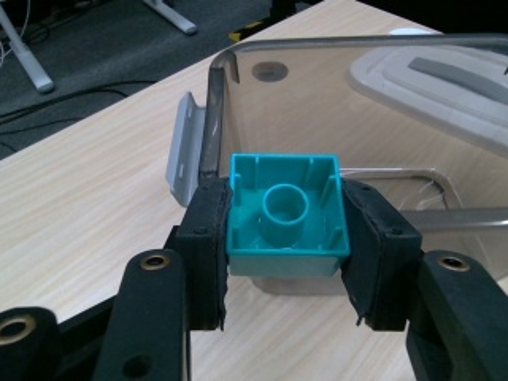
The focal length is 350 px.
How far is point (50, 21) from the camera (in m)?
1.899
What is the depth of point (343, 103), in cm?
28.7
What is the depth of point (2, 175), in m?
0.353
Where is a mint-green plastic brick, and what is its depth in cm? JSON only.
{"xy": [284, 227], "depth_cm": 9.2}
